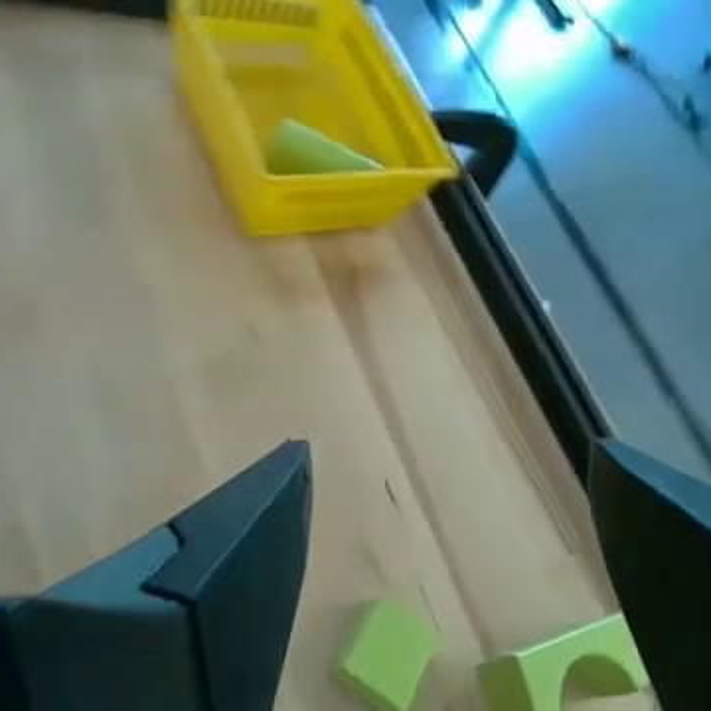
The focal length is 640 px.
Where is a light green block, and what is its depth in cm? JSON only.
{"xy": [392, 644], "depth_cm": 24.0}
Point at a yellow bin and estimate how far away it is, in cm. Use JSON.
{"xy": [281, 60], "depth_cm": 39.4}
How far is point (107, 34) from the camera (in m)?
0.35
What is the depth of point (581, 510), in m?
0.33
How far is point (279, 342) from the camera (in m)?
0.30
